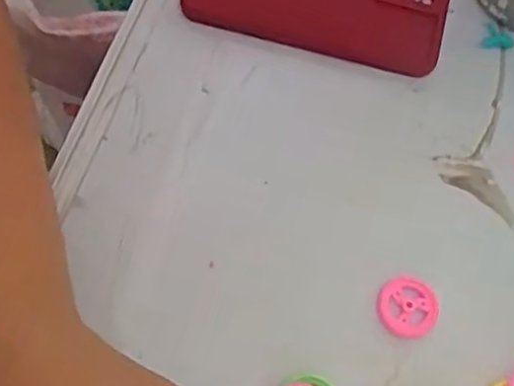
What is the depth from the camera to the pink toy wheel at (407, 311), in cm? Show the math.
Opposite edges: (407, 275), (407, 339)
Actual size parallel to the image plane ~ 3.2 cm
Size in pixels = 339 - 275 = 64 px
Focal length ~ 700 px
Distance from the camera = focal length * actual size / size in pixels = 700 * 3.2 / 64 = 35.0 cm
